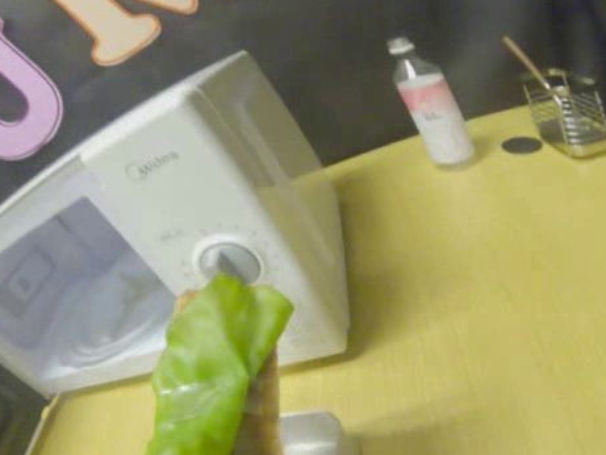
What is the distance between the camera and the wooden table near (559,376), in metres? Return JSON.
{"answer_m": 0.229}
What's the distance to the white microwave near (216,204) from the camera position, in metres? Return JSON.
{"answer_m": 0.256}
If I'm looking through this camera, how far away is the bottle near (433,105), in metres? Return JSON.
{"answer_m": 0.466}
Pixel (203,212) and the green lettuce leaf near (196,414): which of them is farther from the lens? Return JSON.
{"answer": "pixel (203,212)"}
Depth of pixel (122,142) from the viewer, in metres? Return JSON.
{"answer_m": 0.230}
